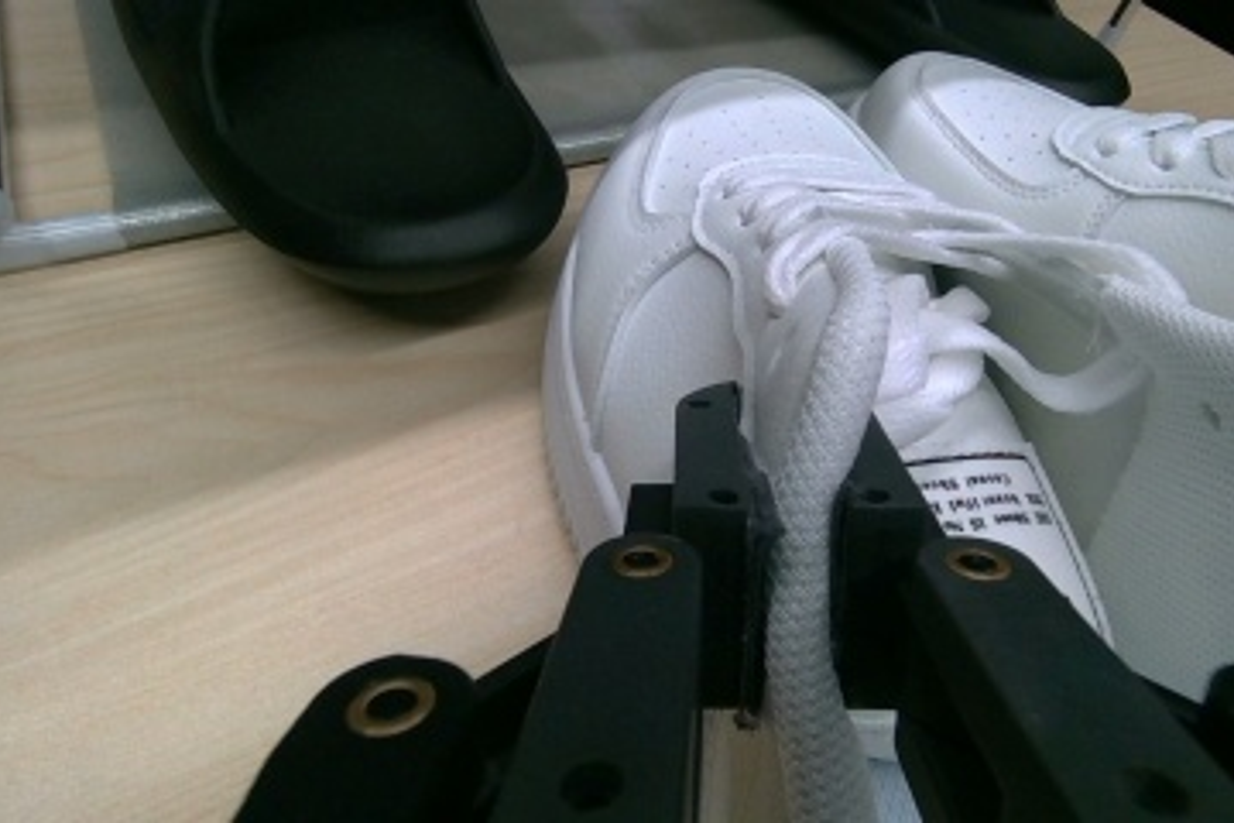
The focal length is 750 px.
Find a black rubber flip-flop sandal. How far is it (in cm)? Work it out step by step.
Position in the image: (365, 142)
Edges: (179, 147), (553, 147)
Span in pixels = 553 - 179 = 374 px
Real span ≈ 10.0 cm
Depth = focal length * real span / span in pixels = 750 * 10.0 / 374 = 20.1 cm
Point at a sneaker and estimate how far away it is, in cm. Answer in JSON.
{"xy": [759, 248], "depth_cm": 15.0}
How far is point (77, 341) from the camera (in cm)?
19.1
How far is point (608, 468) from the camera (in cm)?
16.0
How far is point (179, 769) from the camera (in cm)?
13.6
